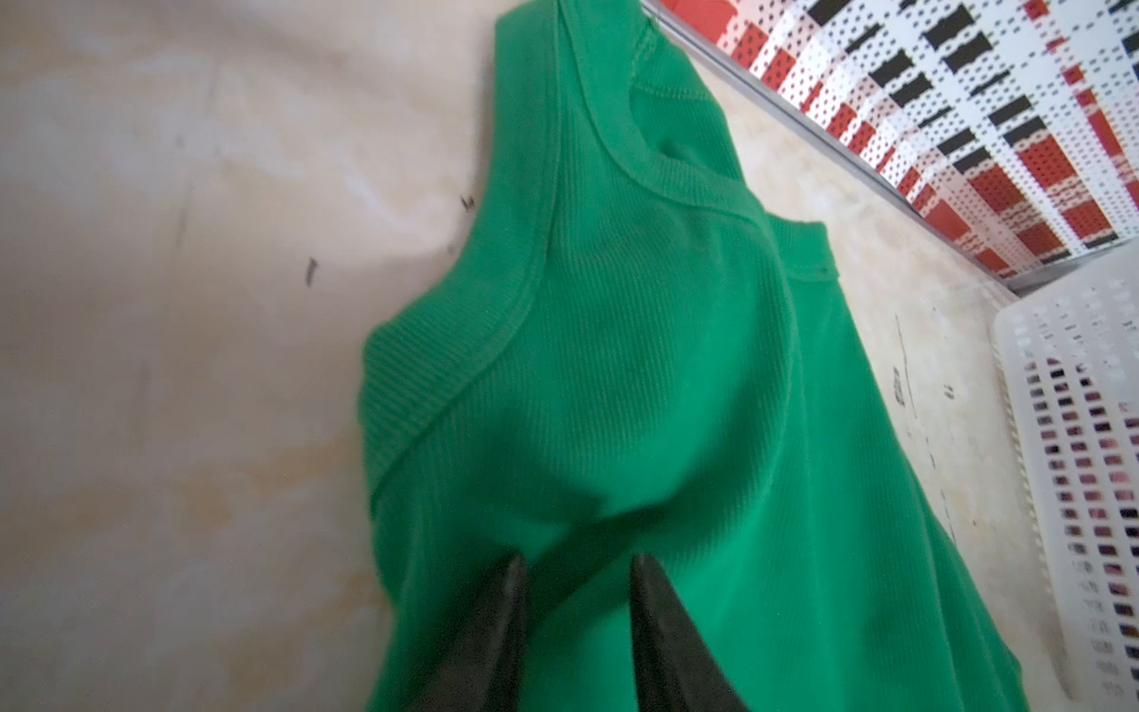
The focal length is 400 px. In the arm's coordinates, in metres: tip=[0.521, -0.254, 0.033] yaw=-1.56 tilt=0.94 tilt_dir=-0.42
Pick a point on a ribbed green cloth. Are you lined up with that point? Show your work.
Ribbed green cloth: pixel (619, 396)
Going straight down, the gripper lands at: (551, 577)
Offset right in the image: about 0.014 m
Offset up in the image: about 0.043 m
Image right, in the arm's axes = (cos(yaw), sin(yaw)) = (cos(-1.56), sin(-1.56)) = (0.011, -1.000)
Image up, in the arm's axes = (-sin(yaw), cos(yaw)) = (1.000, 0.011)
Move = offset right * image right + offset up * image up = 0.014 * (0.011, -1.000) + 0.043 * (1.000, 0.011) = (0.043, -0.014) m
Goal = tip + move = (0.521, -0.254) + (0.043, -0.014) = (0.564, -0.268) m
Distance to move = sqrt(0.043^2 + (-0.014)^2) = 0.045 m
Lined up (within 0.02 m)? 0.045 >= 0.02, so no
